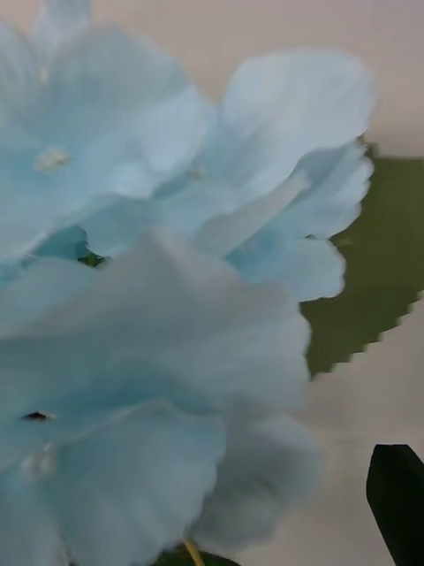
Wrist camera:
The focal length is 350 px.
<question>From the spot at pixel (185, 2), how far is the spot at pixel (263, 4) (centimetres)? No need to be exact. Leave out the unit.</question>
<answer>3</answer>
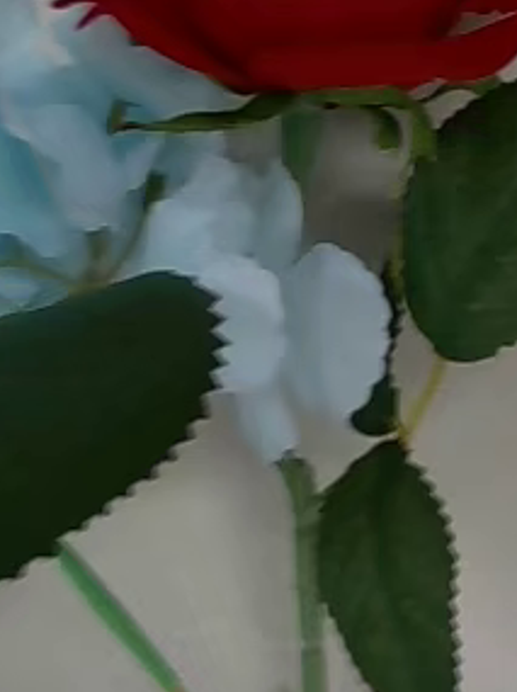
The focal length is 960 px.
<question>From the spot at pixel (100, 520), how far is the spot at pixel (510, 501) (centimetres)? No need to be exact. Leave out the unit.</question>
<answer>11</answer>
